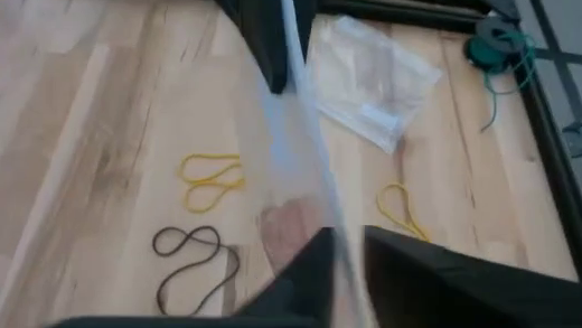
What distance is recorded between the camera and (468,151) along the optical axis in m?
0.416

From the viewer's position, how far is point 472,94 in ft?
1.515

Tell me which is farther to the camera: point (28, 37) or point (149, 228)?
point (28, 37)

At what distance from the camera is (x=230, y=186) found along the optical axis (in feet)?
1.202

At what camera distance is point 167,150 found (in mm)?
380

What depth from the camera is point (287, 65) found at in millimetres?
116

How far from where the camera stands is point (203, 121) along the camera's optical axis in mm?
401

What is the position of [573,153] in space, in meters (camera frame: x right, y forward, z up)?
(1.080, 1.310, 0.039)

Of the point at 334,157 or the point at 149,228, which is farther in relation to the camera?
the point at 334,157

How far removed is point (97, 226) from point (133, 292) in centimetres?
7.1

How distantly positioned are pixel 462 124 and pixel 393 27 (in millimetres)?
174

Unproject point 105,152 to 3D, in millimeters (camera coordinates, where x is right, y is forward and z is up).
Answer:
(-184, 371, 11)

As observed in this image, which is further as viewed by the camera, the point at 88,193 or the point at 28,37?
the point at 28,37

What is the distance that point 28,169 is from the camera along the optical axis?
0.355 metres

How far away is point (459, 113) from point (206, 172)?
1.029 feet

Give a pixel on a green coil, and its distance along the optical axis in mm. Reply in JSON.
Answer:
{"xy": [495, 47], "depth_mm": 461}

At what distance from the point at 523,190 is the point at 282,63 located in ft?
1.301

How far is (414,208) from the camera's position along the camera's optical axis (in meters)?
0.374
